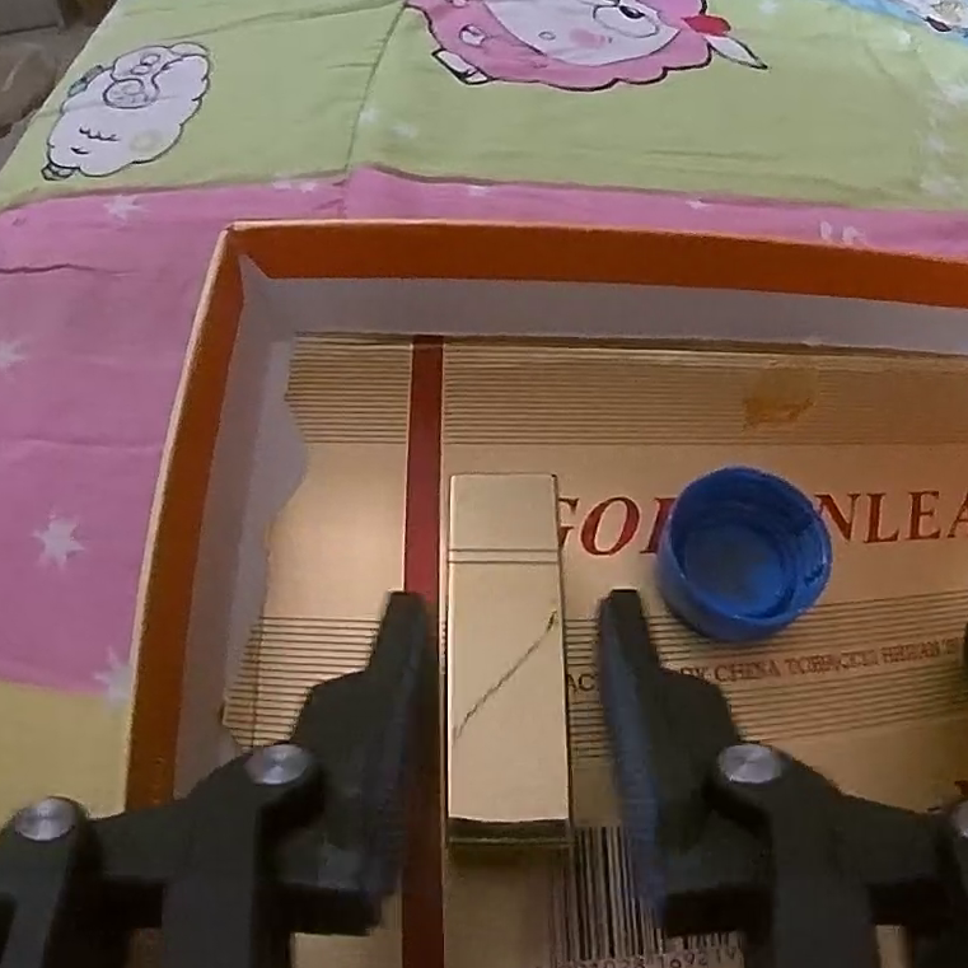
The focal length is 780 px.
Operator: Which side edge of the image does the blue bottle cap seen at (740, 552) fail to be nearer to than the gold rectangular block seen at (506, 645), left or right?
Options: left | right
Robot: left
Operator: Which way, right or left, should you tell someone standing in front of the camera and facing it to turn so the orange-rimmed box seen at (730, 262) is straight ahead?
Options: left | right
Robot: left
